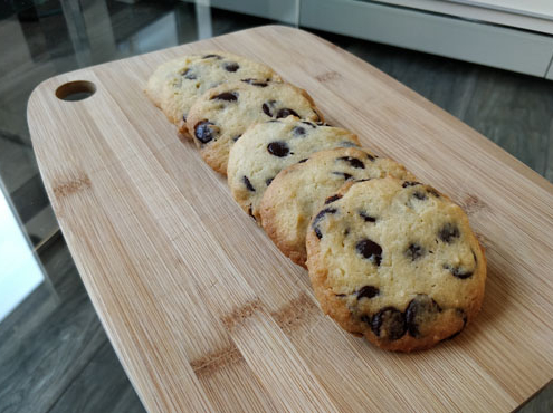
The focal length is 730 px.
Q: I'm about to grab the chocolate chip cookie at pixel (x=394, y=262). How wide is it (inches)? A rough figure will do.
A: 3
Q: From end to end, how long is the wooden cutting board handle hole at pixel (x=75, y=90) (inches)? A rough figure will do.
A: 1
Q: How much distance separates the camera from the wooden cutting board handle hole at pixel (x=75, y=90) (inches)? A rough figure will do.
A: 17
